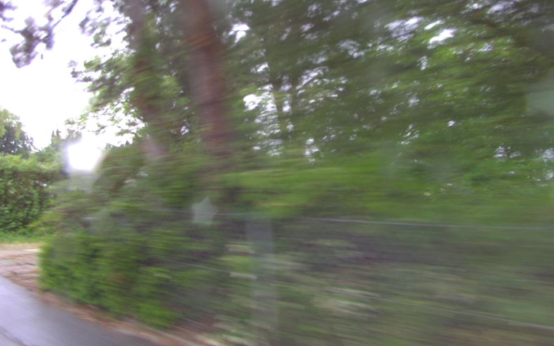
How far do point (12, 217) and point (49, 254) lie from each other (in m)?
5.05

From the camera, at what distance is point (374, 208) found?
10.5ft

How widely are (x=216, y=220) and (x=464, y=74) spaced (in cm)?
237

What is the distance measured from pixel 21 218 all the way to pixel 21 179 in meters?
1.38

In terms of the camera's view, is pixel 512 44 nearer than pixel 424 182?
Yes

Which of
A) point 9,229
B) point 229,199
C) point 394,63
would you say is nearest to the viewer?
point 394,63

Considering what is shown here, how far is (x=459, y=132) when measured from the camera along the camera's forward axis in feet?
8.85

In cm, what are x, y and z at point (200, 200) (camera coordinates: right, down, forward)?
(-78, 28, 422)

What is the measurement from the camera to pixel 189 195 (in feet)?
13.8

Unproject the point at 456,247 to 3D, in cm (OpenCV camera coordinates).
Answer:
(143, 59, 350)

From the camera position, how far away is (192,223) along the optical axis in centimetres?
410

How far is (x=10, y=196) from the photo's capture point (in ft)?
45.7

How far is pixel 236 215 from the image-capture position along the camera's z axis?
13.2 feet

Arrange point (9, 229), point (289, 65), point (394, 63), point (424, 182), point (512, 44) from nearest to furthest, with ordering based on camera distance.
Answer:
point (289, 65) → point (394, 63) → point (512, 44) → point (424, 182) → point (9, 229)

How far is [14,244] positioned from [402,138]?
13608 mm

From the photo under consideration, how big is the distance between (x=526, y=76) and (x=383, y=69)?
1.29 metres

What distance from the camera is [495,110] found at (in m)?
2.67

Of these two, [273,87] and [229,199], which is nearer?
[273,87]

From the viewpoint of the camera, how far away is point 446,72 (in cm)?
297

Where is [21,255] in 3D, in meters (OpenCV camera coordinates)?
(-6.23, 1.95, 9.66)

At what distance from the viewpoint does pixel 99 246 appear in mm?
11854

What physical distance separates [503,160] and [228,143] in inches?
89.6

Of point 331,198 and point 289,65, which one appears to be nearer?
point 289,65
